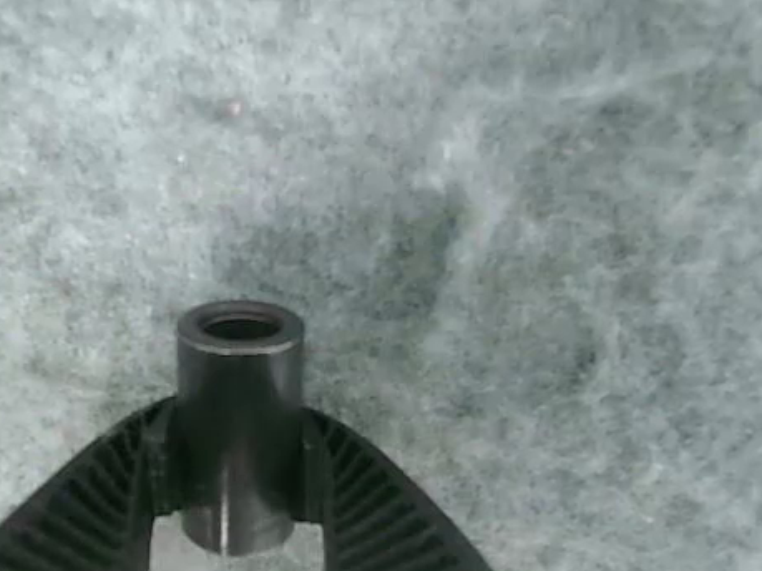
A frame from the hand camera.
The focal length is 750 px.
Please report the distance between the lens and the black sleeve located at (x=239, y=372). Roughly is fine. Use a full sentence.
The distance from the camera to the black sleeve located at (x=239, y=372) is 11 cm.
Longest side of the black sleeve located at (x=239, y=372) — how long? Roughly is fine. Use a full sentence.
End to end, the black sleeve located at (x=239, y=372) spans about 4 cm.
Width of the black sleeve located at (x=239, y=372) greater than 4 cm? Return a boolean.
False
